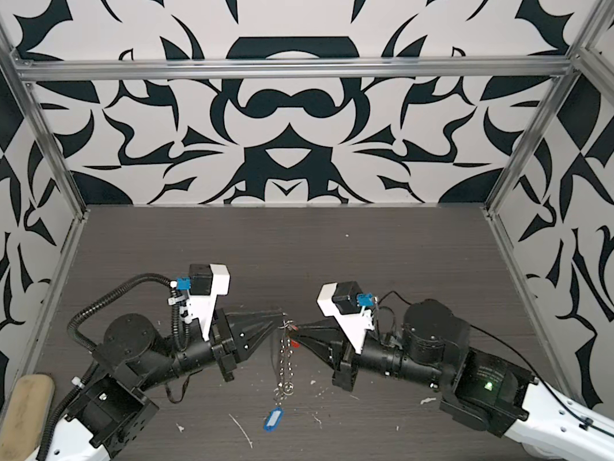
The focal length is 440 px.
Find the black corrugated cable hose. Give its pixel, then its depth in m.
(95, 305), 0.428 m
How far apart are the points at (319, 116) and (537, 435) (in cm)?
80.8
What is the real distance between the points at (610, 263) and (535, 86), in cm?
43.2
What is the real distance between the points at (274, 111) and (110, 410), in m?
0.781
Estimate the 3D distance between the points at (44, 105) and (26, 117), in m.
0.048
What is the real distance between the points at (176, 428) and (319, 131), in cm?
75.8
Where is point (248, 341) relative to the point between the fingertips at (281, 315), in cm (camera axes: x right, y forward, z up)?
-4.5, -0.1, -3.5
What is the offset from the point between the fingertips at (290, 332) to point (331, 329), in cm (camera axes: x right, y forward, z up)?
5.1, -4.6, 1.2
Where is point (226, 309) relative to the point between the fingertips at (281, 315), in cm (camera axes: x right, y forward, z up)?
-7.4, -1.5, 1.0
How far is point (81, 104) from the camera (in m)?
1.044
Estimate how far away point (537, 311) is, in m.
1.073
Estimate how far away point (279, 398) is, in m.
0.893
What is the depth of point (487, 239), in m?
1.205
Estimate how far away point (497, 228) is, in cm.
125.0
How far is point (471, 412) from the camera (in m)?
0.487
